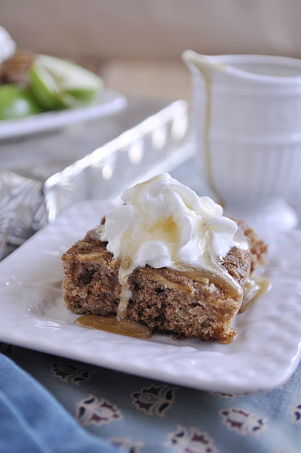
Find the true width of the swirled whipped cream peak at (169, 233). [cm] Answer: 5.3 cm
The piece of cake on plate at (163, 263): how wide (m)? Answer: 0.065 m
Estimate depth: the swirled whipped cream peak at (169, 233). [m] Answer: 0.299 m
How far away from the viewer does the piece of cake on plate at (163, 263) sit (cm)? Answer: 29.4 cm
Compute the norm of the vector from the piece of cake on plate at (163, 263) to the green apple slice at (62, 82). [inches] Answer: 11.8 in
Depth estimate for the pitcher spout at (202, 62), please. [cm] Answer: 39.5 cm
